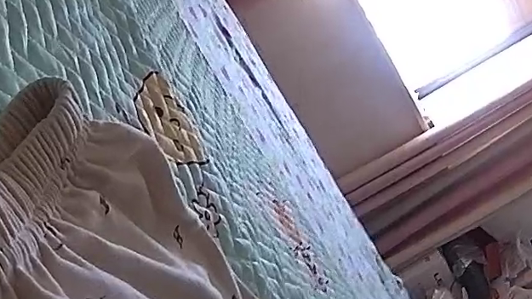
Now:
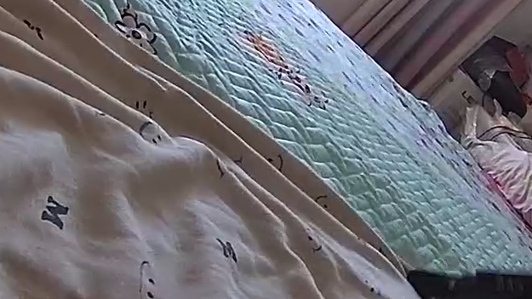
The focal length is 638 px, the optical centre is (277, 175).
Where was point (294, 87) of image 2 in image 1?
[305, 268]
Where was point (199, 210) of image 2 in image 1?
out of view
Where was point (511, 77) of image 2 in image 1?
[484, 270]
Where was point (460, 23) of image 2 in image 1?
[450, 207]
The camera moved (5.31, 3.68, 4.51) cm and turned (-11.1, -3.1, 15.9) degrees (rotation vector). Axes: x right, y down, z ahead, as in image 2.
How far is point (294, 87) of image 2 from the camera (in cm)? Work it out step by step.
Same point in image 1: (305, 268)
Lens distortion: small
With the camera's turn undone = (305, 268) rotated by (11.1, 3.1, -15.9) degrees = (346, 129)
Disparity in x = 346 - 294 = 52 px
Pixels from centre = 346 - 277 = 69 px
Depth = (focal length × move right - pixels from centre × move ahead) / disparity = (638 × 5.31 - 69 × 4.51) / 52 = (3387.78 - 311.19) / 52 = 3076.59 / 52 = 59.2 cm
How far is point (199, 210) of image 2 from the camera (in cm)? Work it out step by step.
Same point in image 1: out of view, so can't triangulate
Depth by eye ≈ 25.1 cm
